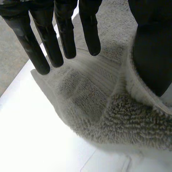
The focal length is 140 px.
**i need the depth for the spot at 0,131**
I'd estimate 38.9 centimetres.

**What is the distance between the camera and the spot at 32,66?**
50.8 centimetres or so.

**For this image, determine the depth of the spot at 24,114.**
Roughly 35.5 centimetres from the viewpoint.

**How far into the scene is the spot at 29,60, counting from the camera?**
56.6 centimetres.

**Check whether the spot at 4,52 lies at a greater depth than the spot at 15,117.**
Yep.

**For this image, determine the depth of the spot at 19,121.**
Roughly 35.3 centimetres from the viewpoint.

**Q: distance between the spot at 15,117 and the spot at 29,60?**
I'd say 26.5 centimetres.

